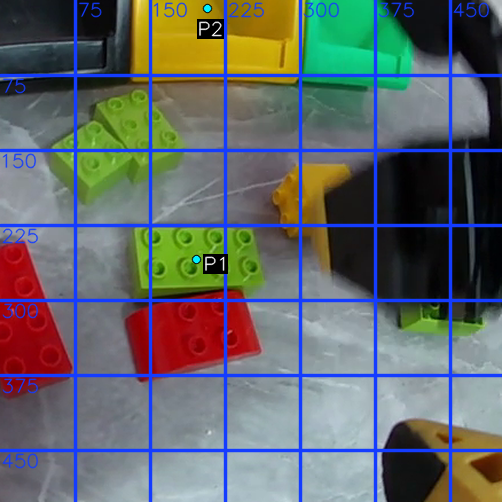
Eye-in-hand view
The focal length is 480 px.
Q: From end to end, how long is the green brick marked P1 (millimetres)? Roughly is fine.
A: 66 millimeters
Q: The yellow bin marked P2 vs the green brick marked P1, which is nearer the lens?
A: the green brick
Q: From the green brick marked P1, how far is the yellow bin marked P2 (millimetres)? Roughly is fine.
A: 236 millimeters
